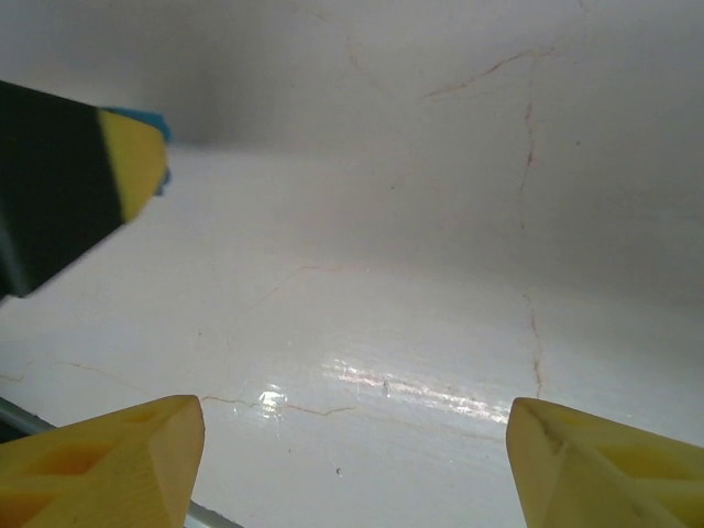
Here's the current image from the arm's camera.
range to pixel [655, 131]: 12.9 cm
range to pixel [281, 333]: 20.4 cm
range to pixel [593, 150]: 13.7 cm
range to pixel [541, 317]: 14.9 cm
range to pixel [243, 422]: 22.1 cm
